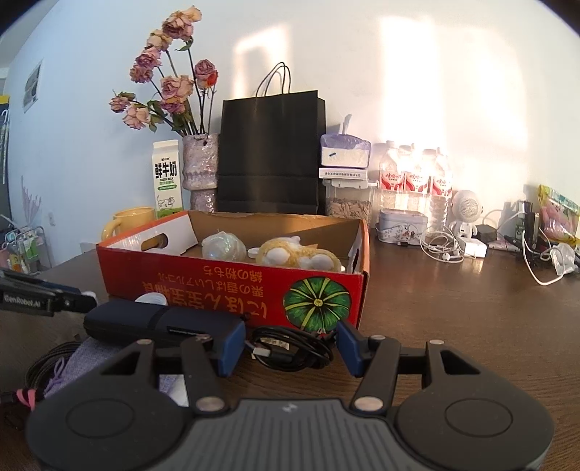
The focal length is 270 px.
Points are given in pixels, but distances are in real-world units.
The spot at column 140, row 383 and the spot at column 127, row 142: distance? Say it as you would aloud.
One hundred nine centimetres.
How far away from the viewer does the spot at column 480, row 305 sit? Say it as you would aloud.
Twenty-nine centimetres.
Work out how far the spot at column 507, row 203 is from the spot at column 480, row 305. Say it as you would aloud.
Forty-seven centimetres.
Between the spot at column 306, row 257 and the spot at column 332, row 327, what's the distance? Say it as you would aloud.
Ten centimetres.
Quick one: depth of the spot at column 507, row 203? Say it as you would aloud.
Fifty-four centimetres.
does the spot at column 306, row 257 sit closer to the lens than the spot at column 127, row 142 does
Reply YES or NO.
YES.
